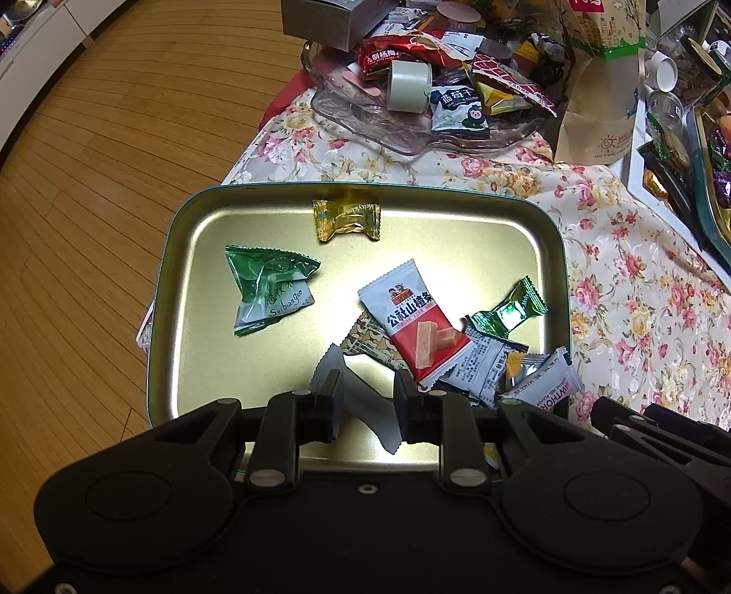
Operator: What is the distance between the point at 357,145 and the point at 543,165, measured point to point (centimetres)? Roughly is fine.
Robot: Approx. 18 centimetres.
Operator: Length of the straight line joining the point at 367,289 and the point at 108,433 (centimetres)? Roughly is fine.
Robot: Approx. 69 centimetres.
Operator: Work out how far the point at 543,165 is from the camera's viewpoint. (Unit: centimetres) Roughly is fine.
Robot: Approx. 28 centimetres.
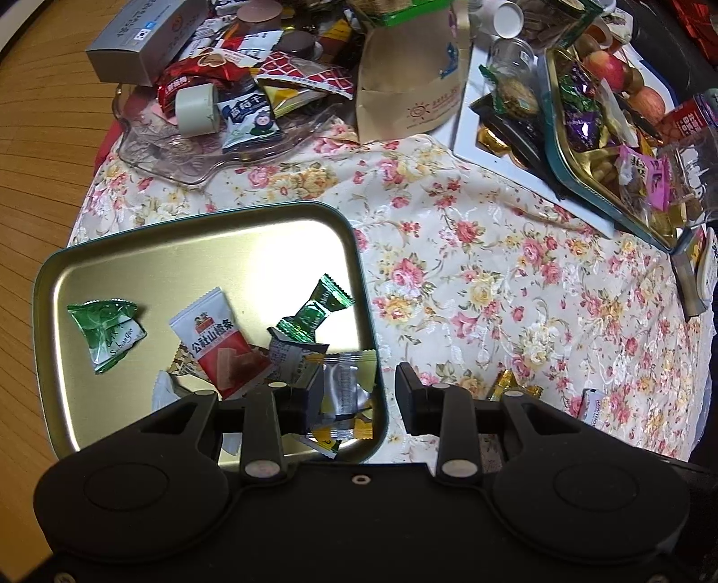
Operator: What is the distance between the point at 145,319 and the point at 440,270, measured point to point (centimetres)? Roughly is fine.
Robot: Approx. 27 centimetres.
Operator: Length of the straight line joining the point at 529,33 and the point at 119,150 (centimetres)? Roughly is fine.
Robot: Approx. 51 centimetres.
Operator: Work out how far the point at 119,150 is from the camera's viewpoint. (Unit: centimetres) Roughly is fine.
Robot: Approx. 23 centimetres.
